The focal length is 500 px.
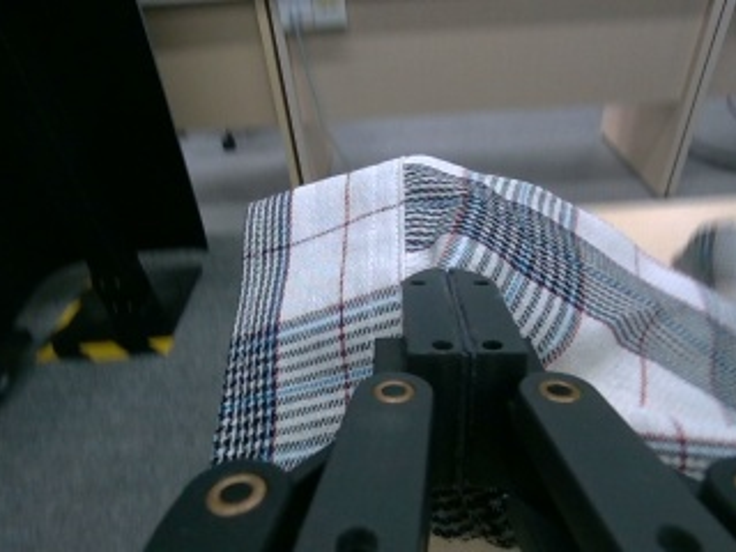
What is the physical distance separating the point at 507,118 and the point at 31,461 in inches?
83.09

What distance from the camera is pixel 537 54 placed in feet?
4.376

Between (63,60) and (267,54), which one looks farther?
(267,54)

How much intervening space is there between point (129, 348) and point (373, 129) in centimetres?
145.3

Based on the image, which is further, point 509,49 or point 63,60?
point 509,49

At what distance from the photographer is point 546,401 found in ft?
0.229

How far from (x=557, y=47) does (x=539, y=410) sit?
1493 millimetres

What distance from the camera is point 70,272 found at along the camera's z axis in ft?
4.844

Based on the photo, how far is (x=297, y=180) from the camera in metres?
1.611

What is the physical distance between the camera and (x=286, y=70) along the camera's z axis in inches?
54.76

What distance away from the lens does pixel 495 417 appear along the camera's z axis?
83mm

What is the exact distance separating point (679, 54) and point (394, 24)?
80.0 cm

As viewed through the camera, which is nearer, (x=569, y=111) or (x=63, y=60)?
(x=63, y=60)

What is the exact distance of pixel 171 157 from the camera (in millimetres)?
1157

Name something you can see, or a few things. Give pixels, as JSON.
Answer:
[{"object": "cloth", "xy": [378, 277]}]

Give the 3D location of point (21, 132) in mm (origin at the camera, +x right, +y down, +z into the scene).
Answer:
(-690, -288, 1044)

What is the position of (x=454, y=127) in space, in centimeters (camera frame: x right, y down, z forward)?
(39.3, -67.1, 223.4)

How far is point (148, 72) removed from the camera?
3.432ft
